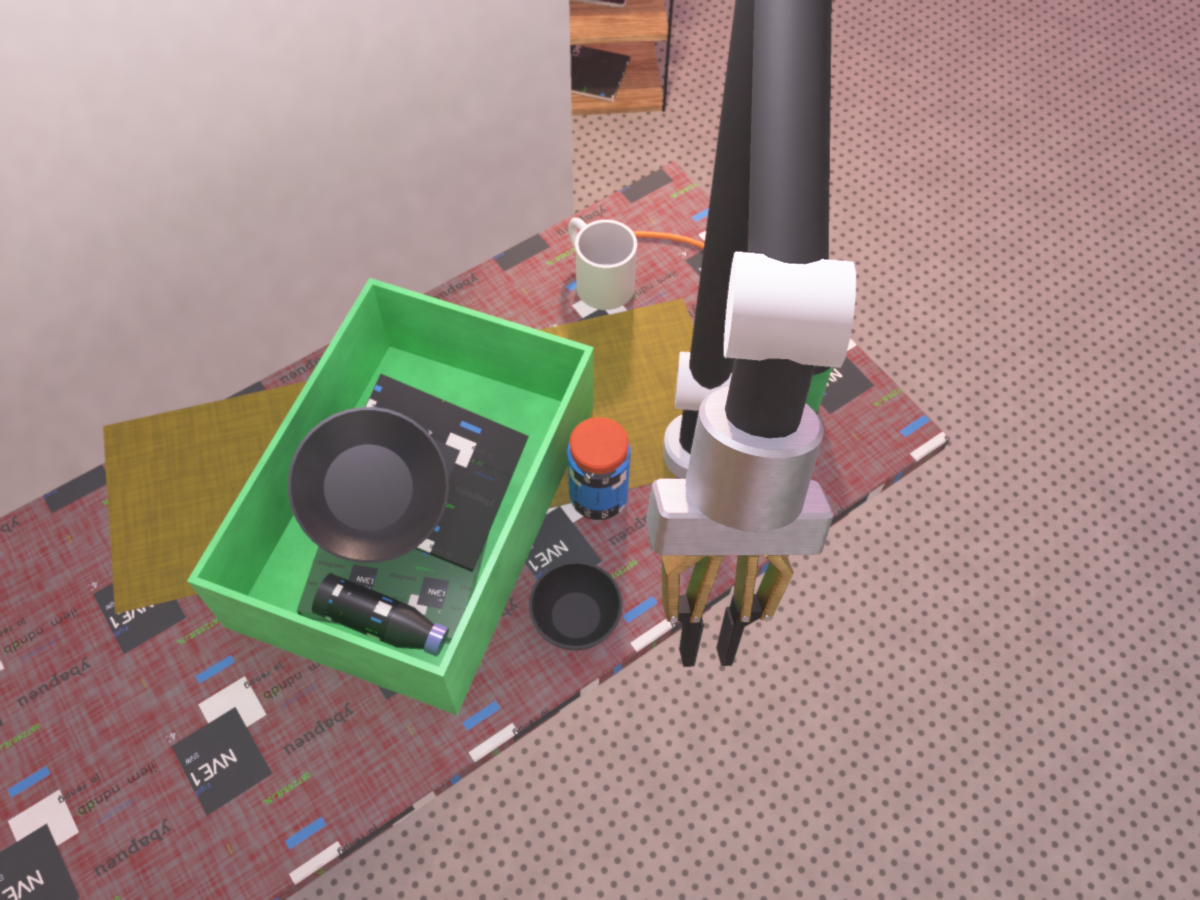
Find the depth of point 359,440.
1112 millimetres
Quick one: depth of the bottle near 377,615?
1073 millimetres
I want to know how far the bowl near 575,605 is from the camera.
1146 millimetres
